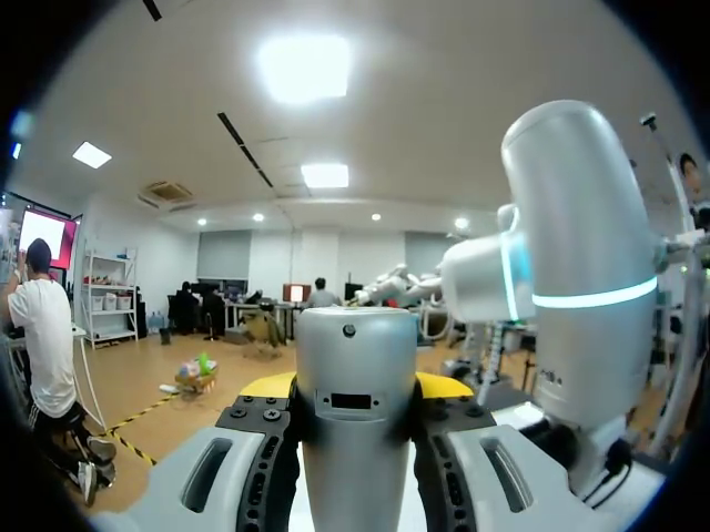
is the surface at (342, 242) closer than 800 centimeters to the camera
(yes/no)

Yes

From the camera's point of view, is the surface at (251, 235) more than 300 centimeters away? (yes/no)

Yes

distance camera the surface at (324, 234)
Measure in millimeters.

4802 millimeters

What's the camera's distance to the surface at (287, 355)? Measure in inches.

140.5 inches

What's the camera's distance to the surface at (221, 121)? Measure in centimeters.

159.8 centimeters

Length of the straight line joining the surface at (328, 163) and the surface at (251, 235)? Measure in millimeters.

2971 millimeters

